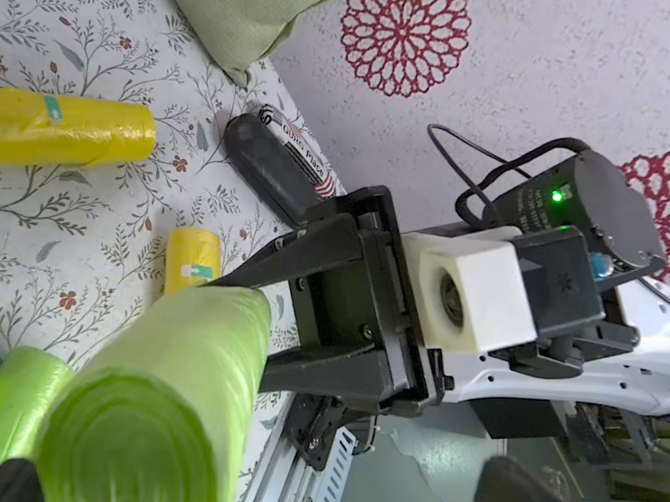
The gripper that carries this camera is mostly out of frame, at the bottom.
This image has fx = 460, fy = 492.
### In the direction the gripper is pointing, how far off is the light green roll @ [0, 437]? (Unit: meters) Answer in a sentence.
The remaining forward travel before the fingers are even with the light green roll @ [0, 437] is 0.117 m.

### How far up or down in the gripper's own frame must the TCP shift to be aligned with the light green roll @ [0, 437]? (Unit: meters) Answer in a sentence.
The gripper's vertical error to the light green roll @ [0, 437], expressed in its own frame, is 0.130 m down.

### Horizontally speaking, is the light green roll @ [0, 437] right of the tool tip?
no

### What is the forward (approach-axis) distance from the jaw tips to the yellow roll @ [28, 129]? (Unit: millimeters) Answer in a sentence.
Projected onto the approach axis, the distance from the fingertips to the yellow roll @ [28, 129] comes to 256 mm.

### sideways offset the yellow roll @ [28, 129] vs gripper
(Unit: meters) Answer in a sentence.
The off-center distance of the yellow roll @ [28, 129] from the gripper centerline is 0.169 m left.

